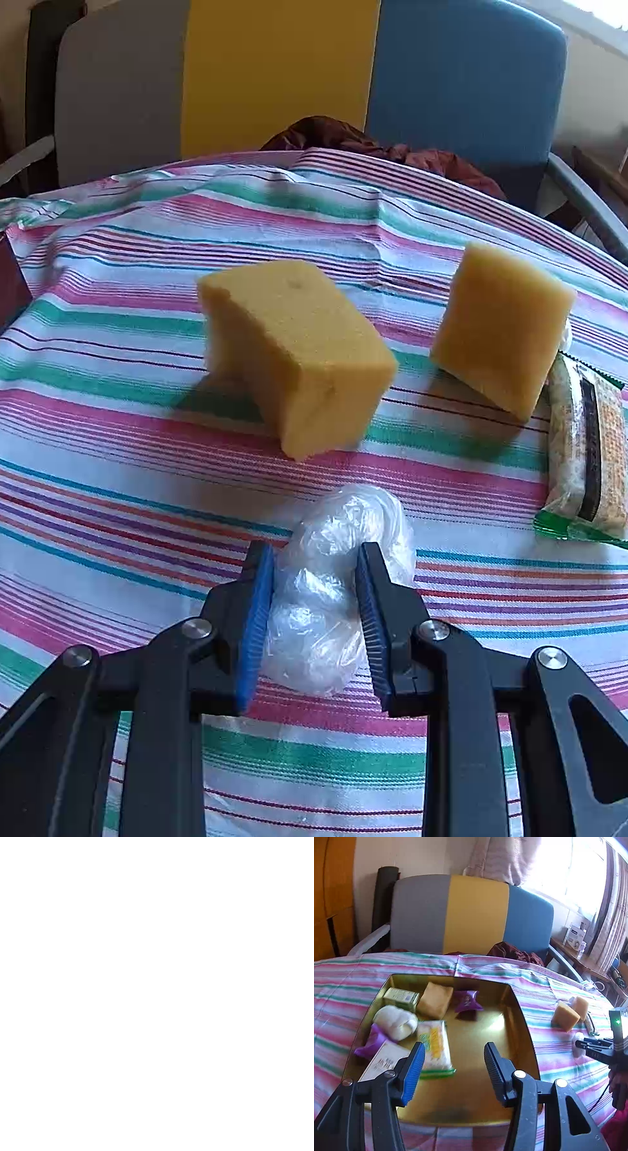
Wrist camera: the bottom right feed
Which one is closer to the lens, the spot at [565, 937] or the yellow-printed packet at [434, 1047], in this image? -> The yellow-printed packet at [434, 1047]
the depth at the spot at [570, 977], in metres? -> Roughly 0.754 m
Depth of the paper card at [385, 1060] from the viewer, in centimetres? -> Roughly 15.8 cm
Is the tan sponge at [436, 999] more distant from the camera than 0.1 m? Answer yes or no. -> Yes
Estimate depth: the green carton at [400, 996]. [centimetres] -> Roughly 27.5 cm
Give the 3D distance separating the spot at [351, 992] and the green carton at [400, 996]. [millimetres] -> Roughly 180 mm
